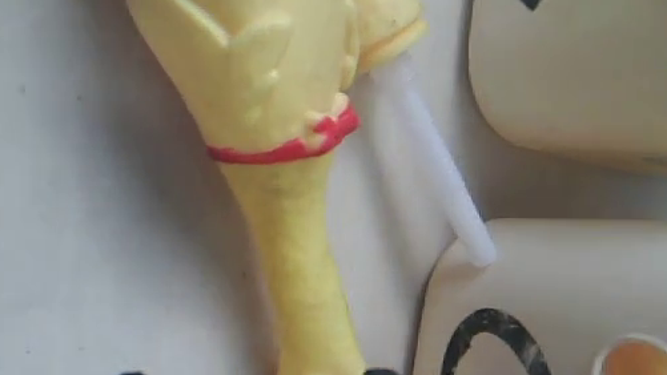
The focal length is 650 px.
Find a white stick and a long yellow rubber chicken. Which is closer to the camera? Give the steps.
White stick: at (394, 79), depth ≈ 26.2 cm
Long yellow rubber chicken: at (261, 37), depth ≈ 17.8 cm
Comparison: 17.8 < 26.2
Answer: long yellow rubber chicken
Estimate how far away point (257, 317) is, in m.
0.266
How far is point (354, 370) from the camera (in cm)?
23.7
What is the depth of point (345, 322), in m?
0.238
